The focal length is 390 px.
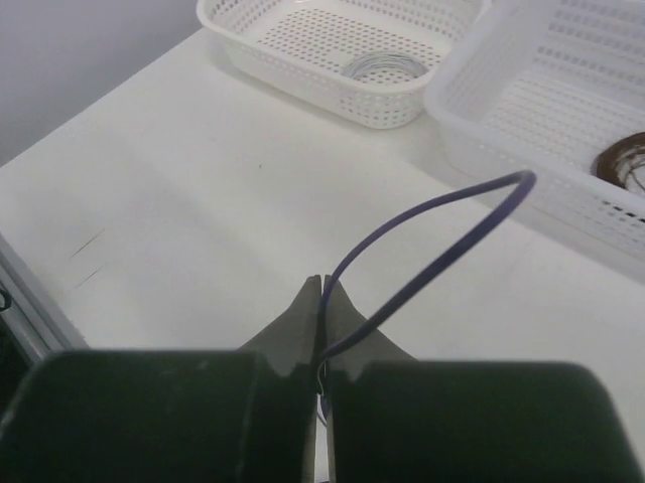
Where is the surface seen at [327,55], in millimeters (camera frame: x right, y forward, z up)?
(-3, 582, 264)

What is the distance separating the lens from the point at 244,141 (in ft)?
1.693

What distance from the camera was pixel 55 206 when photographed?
0.492 meters

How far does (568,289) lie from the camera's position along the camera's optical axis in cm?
38.9

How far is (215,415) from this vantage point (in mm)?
32

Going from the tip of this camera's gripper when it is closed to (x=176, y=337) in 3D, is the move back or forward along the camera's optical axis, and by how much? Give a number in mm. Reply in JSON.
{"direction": "forward", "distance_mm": 244}

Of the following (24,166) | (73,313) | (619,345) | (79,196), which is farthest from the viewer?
(24,166)

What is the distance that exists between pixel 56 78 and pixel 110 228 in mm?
289

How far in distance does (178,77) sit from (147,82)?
48 mm

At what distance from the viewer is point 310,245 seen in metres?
0.433

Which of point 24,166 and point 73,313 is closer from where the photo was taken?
point 73,313

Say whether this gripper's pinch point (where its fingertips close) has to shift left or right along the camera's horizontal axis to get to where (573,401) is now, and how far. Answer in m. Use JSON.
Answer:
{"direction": "right", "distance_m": 0.022}

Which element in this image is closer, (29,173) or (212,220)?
(212,220)

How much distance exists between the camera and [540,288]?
0.391m

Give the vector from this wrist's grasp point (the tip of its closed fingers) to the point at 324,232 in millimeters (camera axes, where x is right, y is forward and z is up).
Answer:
(-4, 290, 23)

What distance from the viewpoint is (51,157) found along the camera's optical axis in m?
0.535

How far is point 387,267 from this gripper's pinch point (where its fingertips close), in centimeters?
27.1

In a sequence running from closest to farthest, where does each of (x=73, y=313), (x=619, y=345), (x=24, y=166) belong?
(x=619, y=345) → (x=73, y=313) → (x=24, y=166)

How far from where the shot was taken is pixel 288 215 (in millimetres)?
454

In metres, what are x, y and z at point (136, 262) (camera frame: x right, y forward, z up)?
(-0.215, 0.442, -0.028)

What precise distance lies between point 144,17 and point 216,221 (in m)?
0.407

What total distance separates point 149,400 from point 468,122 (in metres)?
0.381

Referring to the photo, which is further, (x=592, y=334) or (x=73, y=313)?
(x=73, y=313)

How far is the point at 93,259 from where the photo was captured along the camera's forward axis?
448 millimetres

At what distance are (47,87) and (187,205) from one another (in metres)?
0.323

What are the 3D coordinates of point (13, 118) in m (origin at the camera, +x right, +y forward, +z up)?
(-0.454, 0.568, 0.169)

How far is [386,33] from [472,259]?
0.380 metres
